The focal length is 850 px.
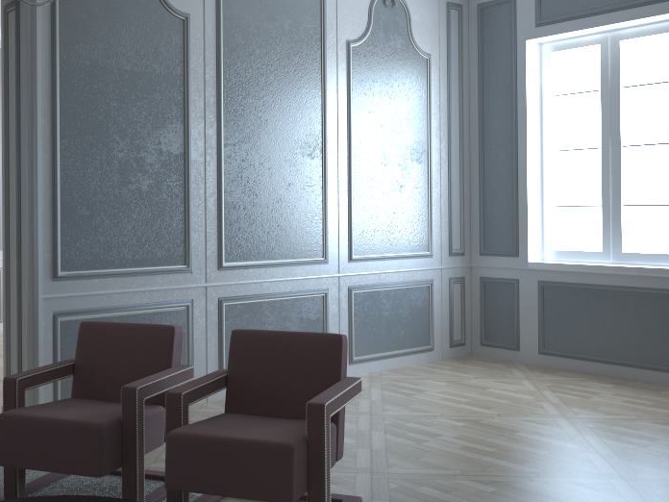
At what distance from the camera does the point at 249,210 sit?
16.4 feet

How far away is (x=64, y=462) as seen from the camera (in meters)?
2.92

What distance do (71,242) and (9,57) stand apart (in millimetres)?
996

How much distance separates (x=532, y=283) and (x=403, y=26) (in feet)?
6.53

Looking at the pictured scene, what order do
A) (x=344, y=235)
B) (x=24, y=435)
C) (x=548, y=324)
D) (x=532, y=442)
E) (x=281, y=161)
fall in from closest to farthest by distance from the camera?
(x=24, y=435) → (x=532, y=442) → (x=281, y=161) → (x=344, y=235) → (x=548, y=324)

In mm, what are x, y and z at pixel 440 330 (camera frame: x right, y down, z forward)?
(757, 564, 6202)

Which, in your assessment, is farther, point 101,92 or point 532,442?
point 101,92

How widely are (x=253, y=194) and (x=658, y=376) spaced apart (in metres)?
2.72

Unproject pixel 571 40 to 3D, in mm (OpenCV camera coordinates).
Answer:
(1625, -1445, 5897)

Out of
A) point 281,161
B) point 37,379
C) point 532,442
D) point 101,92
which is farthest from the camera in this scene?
point 281,161

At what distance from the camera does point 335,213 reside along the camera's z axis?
5.47m

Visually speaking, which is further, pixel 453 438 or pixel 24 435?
pixel 453 438

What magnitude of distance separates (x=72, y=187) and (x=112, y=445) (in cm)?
172

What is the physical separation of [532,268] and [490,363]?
72 centimetres

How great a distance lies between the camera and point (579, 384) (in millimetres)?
5382

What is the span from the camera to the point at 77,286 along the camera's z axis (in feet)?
14.0

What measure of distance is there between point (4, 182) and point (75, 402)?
154cm

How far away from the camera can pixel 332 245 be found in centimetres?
545

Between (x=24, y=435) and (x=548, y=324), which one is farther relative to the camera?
(x=548, y=324)

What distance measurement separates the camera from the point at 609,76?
5715 mm

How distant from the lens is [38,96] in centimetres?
408

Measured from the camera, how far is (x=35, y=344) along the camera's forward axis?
4.14 m

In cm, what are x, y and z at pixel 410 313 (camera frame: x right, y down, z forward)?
(53, 43, 597)
